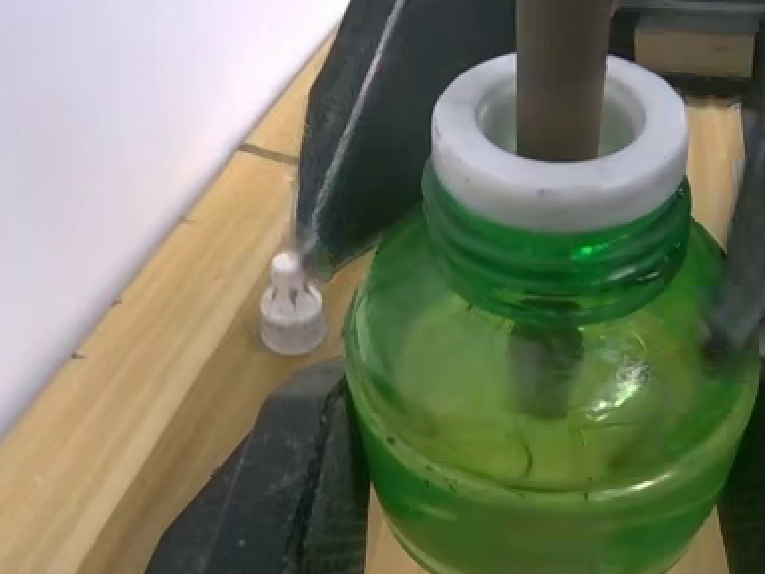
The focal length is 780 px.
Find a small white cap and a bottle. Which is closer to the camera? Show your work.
Small white cap: pixel (293, 308), depth ≈ 32.4 cm
Bottle: pixel (551, 437), depth ≈ 6.8 cm
Comparison: 6.8 < 32.4
Answer: bottle
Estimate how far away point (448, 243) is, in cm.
6.8
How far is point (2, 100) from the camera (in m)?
0.268
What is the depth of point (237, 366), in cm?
32.2
